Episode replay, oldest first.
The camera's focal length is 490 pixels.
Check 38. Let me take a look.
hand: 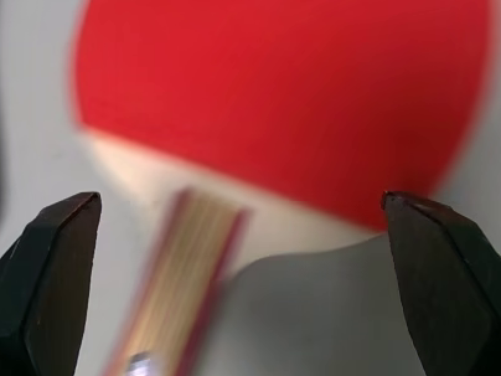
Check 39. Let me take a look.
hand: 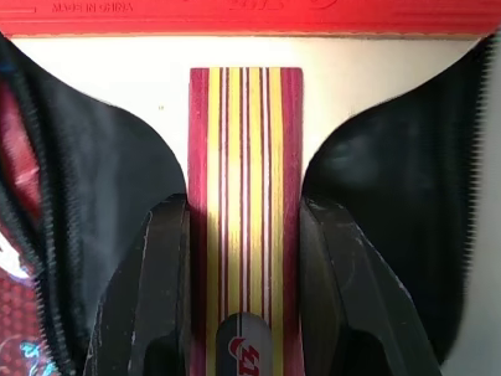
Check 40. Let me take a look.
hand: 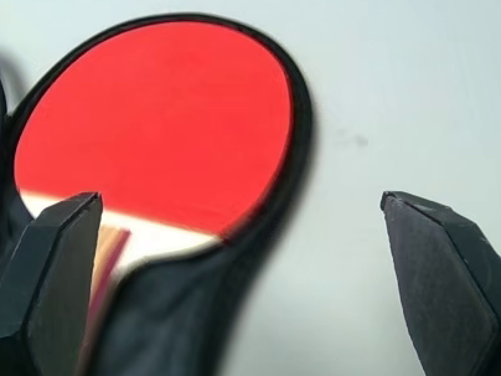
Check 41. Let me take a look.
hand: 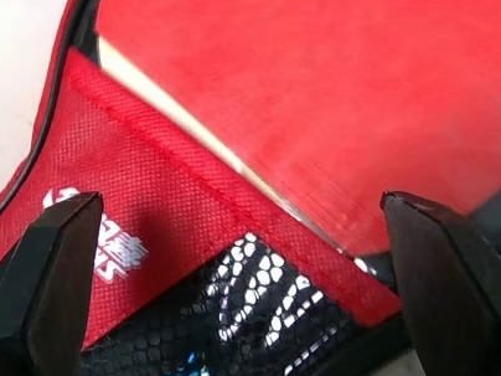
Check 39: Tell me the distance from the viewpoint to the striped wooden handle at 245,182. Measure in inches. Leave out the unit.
4.3

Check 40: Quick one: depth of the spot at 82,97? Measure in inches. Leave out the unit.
10.4

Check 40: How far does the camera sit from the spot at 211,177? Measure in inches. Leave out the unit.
9.0

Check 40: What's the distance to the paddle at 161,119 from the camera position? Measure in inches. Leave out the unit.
9.9

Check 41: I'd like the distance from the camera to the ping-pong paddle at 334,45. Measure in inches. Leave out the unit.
5.9

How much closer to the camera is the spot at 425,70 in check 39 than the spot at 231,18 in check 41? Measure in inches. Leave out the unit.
1.5

